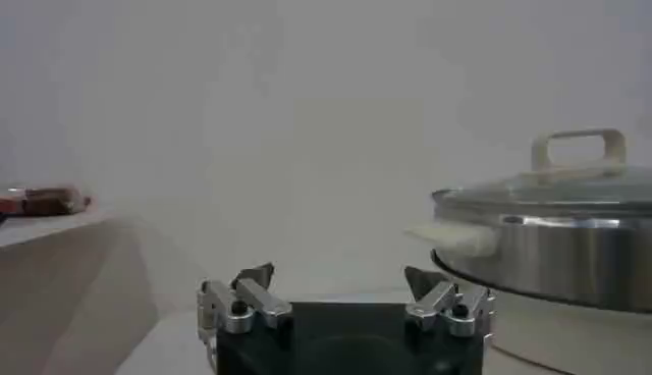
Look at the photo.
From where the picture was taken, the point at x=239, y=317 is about 12.0cm away.
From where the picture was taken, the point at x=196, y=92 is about 63.9cm away.
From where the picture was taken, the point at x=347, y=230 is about 67.5cm away.
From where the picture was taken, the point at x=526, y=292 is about 26.7cm away.
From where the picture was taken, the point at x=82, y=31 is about 61.2cm away.
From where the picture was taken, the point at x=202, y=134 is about 64.3cm away.
